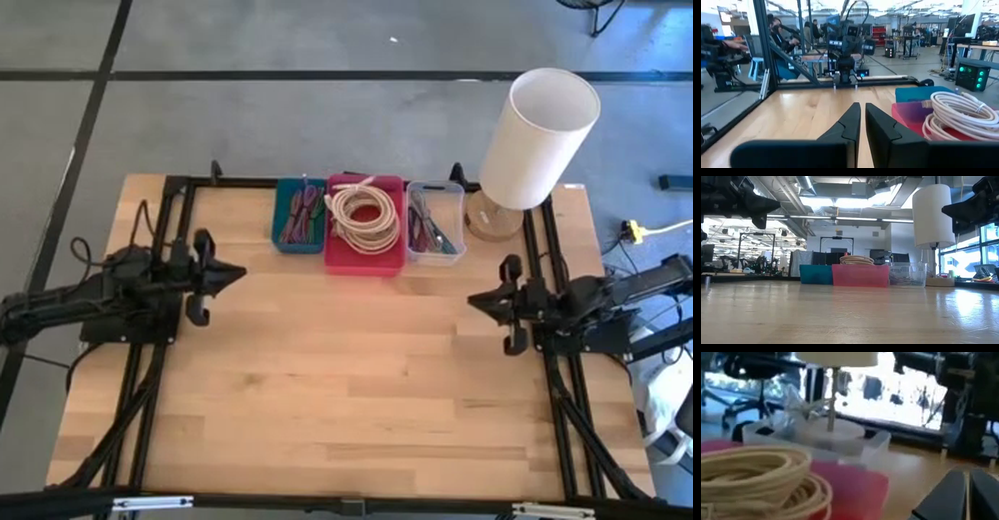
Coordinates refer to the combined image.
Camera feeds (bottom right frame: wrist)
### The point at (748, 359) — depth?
232.2 cm

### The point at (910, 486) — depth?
59.7 cm

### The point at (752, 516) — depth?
36.7 cm

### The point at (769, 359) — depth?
225.3 cm

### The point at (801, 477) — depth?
39.6 cm

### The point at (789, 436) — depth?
69.7 cm

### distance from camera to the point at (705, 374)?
372.4 cm

